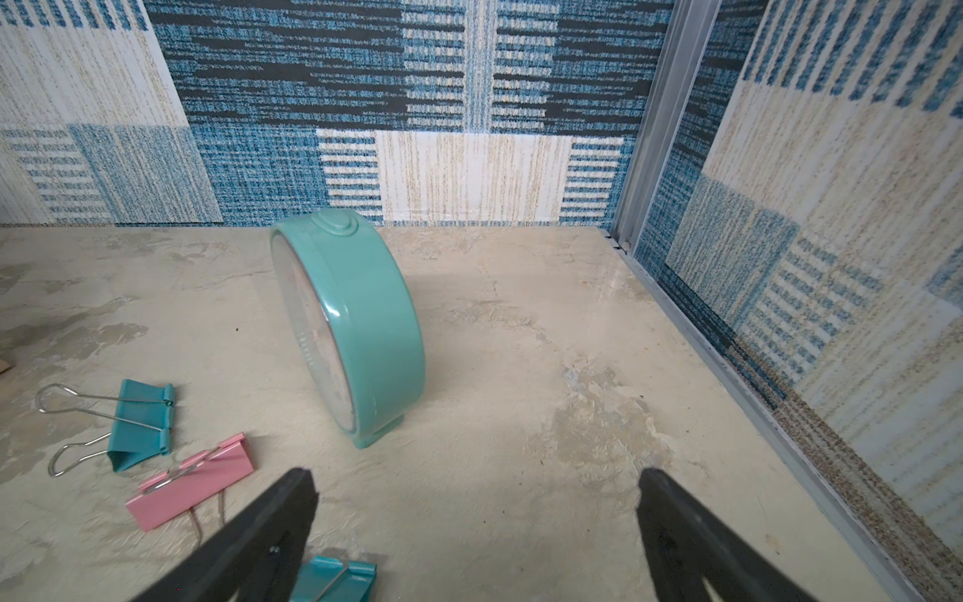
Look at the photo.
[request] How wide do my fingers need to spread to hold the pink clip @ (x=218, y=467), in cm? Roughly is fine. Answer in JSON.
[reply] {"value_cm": 2}
